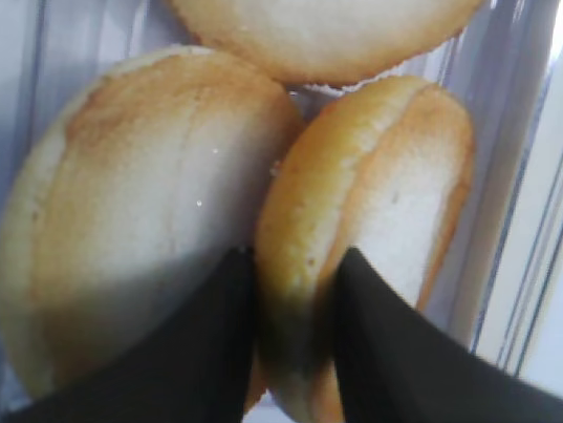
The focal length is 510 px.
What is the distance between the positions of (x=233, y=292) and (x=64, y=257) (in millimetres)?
31

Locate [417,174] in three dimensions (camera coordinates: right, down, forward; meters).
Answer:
(0.035, -0.009, 0.131)

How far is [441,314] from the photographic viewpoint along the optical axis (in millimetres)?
196

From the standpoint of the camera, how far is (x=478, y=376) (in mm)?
67

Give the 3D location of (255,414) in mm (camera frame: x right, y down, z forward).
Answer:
(-10, 75, 196)

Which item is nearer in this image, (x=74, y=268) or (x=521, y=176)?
(x=74, y=268)

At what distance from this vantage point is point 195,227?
0.12m

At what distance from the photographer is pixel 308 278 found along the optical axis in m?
0.10

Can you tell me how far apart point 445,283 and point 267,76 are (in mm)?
107

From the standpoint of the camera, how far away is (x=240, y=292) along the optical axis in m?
0.10

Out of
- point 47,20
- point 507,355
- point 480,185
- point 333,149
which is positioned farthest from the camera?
point 507,355

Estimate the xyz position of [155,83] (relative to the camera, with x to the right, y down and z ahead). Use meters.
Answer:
(-0.026, -0.027, 0.106)

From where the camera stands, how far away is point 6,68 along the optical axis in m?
0.15

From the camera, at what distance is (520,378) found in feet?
0.70

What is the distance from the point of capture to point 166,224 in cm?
11.0

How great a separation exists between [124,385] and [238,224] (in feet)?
0.21

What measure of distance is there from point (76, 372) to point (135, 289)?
0.71 inches

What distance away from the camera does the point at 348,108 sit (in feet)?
0.37

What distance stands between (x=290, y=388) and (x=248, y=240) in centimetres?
3.6

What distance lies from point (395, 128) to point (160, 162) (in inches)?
2.10

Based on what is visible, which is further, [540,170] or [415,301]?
[540,170]

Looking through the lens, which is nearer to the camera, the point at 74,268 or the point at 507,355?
the point at 74,268

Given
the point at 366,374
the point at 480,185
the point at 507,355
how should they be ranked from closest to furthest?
the point at 366,374 → the point at 480,185 → the point at 507,355
